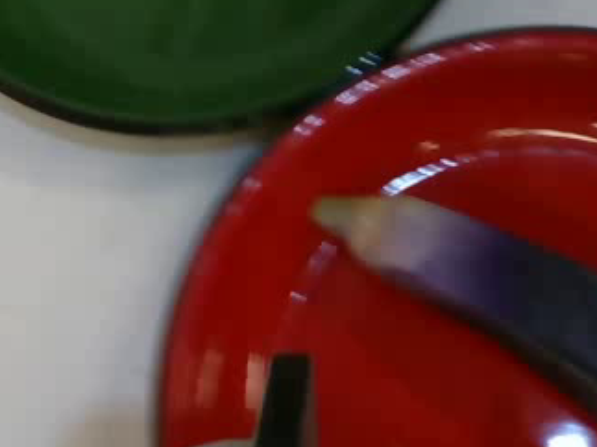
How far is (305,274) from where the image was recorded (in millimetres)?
390

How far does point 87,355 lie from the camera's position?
0.397 meters

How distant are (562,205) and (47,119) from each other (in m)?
0.190

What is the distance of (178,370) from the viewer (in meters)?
0.366

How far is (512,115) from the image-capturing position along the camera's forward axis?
0.393 m

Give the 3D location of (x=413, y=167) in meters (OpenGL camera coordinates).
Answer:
(0.041, 0.020, -0.396)

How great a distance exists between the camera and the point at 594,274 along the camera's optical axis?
0.358 meters

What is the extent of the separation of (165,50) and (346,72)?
0.075 meters

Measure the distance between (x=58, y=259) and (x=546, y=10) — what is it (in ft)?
0.655

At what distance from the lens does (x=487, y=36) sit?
1.216 feet

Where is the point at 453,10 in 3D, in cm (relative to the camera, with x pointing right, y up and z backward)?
(5.8, 8.0, -41.1)

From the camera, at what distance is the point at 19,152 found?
1.364 feet

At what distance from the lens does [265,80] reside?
39.5 centimetres

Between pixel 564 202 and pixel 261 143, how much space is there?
0.111 m

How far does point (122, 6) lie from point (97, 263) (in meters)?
0.097

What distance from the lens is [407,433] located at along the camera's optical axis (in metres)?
0.379

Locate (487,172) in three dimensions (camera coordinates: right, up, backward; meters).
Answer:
(0.067, 0.018, -0.395)

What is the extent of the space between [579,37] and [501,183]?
0.191 ft
